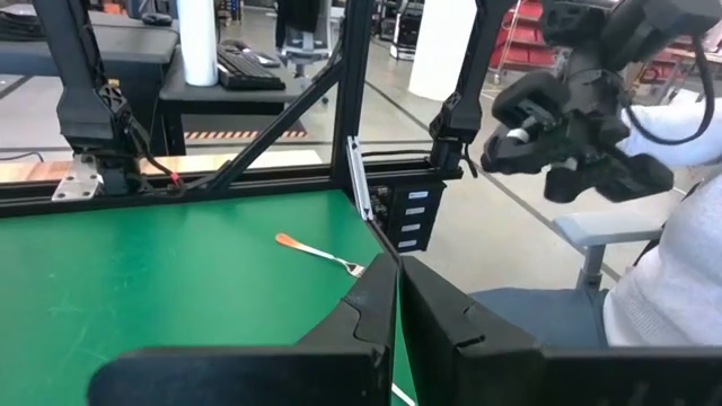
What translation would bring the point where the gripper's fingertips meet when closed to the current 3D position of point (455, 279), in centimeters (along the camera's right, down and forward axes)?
(42.6, 32.8, 164.0)

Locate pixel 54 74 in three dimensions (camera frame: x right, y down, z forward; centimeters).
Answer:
(-65.6, -27.9, 76.7)

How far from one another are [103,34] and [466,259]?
1693 mm

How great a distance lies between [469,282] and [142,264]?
153.8 cm

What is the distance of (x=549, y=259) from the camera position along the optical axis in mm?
1987

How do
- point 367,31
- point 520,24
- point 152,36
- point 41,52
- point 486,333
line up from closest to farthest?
1. point 486,333
2. point 367,31
3. point 41,52
4. point 152,36
5. point 520,24

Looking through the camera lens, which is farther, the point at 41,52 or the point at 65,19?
the point at 41,52

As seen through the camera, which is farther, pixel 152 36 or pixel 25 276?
pixel 152 36

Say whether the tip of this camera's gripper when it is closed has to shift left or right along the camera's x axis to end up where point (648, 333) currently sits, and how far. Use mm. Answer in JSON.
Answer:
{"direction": "right", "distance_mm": 417}

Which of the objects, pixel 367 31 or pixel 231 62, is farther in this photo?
pixel 231 62

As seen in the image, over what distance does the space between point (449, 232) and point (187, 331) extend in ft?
5.941

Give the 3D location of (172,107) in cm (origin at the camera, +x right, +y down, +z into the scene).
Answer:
(-45.6, -23.5, 86.1)

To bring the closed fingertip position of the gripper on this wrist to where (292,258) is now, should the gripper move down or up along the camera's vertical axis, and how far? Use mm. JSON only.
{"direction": "down", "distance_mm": 53}

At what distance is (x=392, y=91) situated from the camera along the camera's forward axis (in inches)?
166.64

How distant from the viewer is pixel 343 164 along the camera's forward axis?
659 millimetres

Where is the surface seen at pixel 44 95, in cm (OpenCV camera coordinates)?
(-262.2, -91.4, 296.8)

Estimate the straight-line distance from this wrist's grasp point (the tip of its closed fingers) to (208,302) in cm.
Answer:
37.8

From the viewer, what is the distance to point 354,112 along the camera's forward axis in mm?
620

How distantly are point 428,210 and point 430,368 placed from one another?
727mm

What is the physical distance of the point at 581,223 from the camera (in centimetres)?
72.0

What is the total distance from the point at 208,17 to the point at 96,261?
63.5 centimetres

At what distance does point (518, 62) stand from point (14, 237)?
603.0cm

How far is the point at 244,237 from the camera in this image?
530 millimetres

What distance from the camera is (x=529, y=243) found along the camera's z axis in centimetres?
209.9

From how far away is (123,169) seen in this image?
53.7 centimetres

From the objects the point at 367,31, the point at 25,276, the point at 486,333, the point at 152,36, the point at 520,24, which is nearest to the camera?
the point at 486,333

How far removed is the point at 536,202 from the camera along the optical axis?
8.290ft
